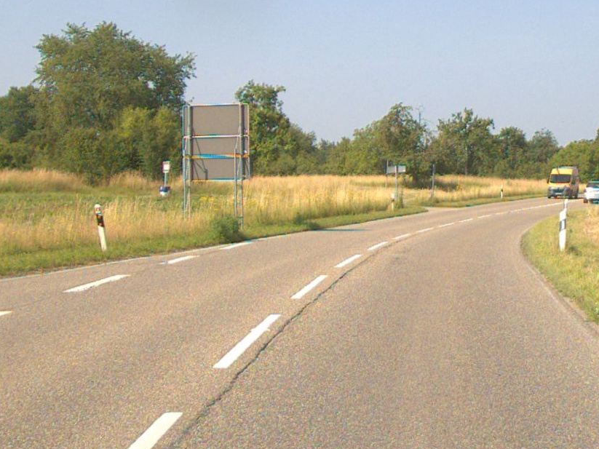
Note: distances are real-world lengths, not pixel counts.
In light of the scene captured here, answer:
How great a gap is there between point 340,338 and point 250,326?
130 centimetres

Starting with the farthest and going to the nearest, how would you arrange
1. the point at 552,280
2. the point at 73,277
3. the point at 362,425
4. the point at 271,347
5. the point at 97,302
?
the point at 73,277 > the point at 552,280 > the point at 97,302 > the point at 271,347 > the point at 362,425

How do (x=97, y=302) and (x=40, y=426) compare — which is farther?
(x=97, y=302)

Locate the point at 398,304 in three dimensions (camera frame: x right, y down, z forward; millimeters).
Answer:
(1278, 980, 15116)

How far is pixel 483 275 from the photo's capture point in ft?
64.9

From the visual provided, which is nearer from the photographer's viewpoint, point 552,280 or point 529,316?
point 529,316

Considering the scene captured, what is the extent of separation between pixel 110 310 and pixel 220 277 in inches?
193

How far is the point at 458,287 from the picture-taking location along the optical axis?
17.6 meters

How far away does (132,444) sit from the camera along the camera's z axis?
7.08 metres

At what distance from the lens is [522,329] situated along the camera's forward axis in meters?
12.6

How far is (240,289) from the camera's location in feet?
56.5

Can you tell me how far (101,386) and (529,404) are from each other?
321 centimetres

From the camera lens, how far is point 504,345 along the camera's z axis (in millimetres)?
11214

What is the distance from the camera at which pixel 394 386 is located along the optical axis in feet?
29.2

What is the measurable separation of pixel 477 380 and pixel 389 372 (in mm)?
796

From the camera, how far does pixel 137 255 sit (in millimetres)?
25639

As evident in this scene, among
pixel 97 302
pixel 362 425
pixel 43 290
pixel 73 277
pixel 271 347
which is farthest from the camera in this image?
pixel 73 277

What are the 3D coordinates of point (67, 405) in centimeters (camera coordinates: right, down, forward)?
(-160, 120, 842)

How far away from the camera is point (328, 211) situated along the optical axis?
5115 centimetres

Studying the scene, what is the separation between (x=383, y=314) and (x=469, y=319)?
119 cm

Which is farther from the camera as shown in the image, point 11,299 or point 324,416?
point 11,299

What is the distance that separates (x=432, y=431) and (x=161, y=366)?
3.31m

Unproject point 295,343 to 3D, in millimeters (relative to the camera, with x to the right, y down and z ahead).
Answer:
(-26, 1091, 11465)
